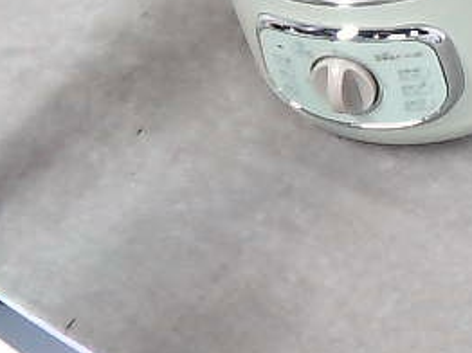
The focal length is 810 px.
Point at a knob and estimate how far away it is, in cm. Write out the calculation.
Pixel: (350, 89)
Opposite edges: (325, 58), (369, 111)
Size in pixels = sqrt((369 - 325)^2 + (111 - 58)^2) = 69 px
Actual size: about 3.8 cm
Depth = focal length * actual size / size in pixels = 810 * 3.8 / 69 = 44.6 cm
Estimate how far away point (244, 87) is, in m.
0.585
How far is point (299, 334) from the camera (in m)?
0.480
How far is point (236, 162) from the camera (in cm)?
55.4
